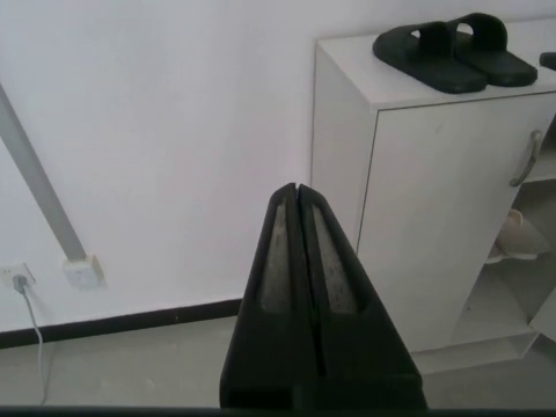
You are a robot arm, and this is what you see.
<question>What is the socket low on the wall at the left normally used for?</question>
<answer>It is used to supply electricity to devices that are plugged into it.</answer>
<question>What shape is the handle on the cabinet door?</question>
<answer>A curved bar</answer>
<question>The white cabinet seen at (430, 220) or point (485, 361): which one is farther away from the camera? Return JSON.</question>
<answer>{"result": "point (485, 361)"}</answer>
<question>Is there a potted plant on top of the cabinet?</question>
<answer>No, there is no potted plant on top of the cabinet.</answer>
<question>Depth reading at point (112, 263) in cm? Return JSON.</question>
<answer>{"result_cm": 81.5}</answer>
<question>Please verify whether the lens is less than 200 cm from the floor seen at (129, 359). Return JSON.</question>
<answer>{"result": true}</answer>
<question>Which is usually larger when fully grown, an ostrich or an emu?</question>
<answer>An ostrich is usually larger than an emu.</answer>
